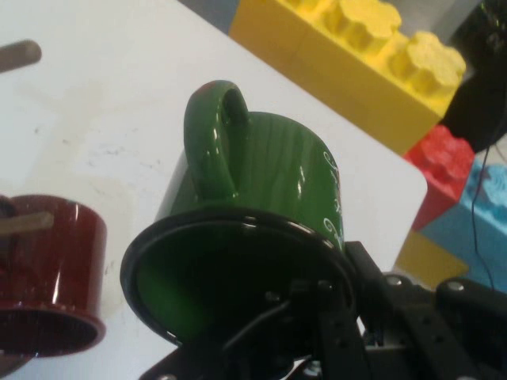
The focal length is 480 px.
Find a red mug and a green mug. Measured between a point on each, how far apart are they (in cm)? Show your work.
Red mug: pixel (51, 235), depth ≈ 32.7 cm
Green mug: pixel (249, 222), depth ≈ 14.3 cm
Difference in the image plane ≈ 13.7 cm
Depth difference = 32.7 − 14.3 = 18.4 cm
Total distance = √(difference in the image plane² + depth difference²) = √(13.7² + 18.4²) = 22.9 cm
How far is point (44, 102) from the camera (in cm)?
52.8
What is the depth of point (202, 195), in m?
0.150
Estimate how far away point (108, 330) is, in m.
0.427
